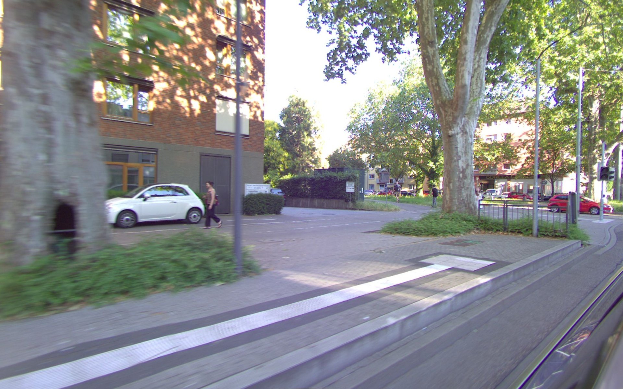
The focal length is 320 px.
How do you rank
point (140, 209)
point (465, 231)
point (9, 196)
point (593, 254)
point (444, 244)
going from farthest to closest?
point (140, 209), point (465, 231), point (593, 254), point (444, 244), point (9, 196)

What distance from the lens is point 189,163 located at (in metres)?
15.9

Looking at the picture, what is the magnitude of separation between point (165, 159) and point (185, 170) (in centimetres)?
103

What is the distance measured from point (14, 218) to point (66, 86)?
148 centimetres

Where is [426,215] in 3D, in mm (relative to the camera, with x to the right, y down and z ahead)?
(3789, 765, 10213)

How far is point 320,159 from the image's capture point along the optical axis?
44700mm

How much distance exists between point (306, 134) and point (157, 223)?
3529 centimetres

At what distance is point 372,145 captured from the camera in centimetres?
5928

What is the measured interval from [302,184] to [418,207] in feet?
31.9

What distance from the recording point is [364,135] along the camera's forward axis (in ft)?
195

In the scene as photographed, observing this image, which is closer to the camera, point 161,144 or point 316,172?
point 161,144

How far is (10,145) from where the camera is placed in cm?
340

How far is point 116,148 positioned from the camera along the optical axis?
45.7ft

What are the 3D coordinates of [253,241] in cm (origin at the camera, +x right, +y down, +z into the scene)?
(-147, 132, 876)

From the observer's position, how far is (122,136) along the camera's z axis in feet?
45.8

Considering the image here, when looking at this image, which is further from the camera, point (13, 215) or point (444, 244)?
point (444, 244)

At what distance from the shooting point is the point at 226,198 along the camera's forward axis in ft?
56.4

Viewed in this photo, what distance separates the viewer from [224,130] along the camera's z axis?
1700 centimetres

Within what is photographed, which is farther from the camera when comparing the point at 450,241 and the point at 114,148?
the point at 114,148

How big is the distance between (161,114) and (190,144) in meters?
1.82

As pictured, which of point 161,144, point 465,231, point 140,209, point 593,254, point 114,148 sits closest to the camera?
point 593,254

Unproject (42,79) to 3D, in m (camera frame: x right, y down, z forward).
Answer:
(-2.91, -1.17, 3.53)

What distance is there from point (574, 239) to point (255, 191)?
13118mm
